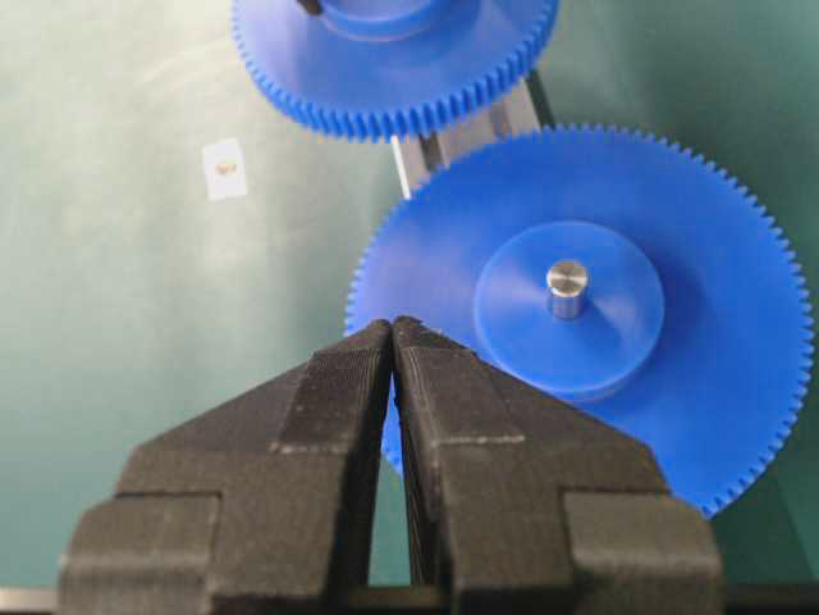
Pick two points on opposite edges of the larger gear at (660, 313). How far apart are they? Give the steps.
Actual size ~ 14.3 cm
Edge pixels: (421, 190), (805, 388)
Apparent size = sqrt((805 - 421)**2 + (388 - 190)**2) = 432 px
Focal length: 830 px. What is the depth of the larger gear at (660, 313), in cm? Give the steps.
Distance from the camera = focal length * actual size / apparent size = 830 * 14.3 / 432 = 27.5 cm
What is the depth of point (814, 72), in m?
0.35
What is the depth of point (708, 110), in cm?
35.7
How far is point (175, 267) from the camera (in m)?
0.37
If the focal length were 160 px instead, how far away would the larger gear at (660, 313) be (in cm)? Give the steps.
Distance from the camera = focal length * actual size / apparent size = 160 * 14.3 / 432 = 5.3 cm
